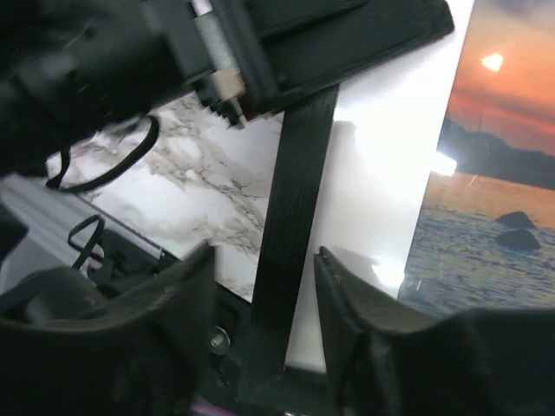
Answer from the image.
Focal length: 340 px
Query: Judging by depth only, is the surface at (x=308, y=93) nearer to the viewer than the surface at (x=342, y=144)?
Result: yes
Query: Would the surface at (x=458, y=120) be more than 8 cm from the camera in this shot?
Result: yes
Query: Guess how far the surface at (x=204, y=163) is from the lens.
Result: 33.5 cm
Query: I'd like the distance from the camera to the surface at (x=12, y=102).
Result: 11.8 cm
